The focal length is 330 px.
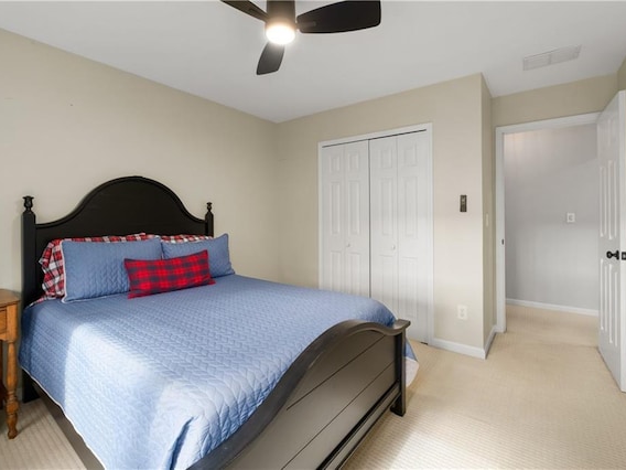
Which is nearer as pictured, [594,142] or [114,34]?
[114,34]

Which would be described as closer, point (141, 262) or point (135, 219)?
point (141, 262)

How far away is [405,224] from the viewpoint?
3.27m

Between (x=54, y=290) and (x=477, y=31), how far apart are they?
10.8 feet

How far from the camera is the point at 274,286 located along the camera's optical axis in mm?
2508

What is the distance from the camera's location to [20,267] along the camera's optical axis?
221 centimetres

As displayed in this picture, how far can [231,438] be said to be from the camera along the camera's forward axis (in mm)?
992

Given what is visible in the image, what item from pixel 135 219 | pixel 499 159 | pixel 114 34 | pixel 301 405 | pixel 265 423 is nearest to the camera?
pixel 265 423

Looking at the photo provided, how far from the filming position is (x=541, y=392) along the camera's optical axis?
7.44ft

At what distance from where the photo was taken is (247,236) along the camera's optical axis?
386cm

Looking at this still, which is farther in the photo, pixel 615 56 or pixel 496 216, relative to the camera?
pixel 496 216

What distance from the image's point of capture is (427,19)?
2047mm

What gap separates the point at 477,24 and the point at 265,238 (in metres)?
2.94

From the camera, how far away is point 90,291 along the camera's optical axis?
210 centimetres

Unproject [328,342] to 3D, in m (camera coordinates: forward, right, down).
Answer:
(1.33, 0.06, 0.43)

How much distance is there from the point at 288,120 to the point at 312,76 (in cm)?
128

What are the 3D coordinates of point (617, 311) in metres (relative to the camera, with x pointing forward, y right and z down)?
(2.32, 2.16, 0.54)

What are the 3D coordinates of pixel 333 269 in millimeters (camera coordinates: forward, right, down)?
(3822, 238, 404)

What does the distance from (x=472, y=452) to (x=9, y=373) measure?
8.35 feet

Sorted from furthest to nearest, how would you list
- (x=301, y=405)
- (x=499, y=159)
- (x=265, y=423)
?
(x=499, y=159)
(x=301, y=405)
(x=265, y=423)

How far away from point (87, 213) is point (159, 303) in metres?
1.08

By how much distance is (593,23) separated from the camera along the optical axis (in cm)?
210

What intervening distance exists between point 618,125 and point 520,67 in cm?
86
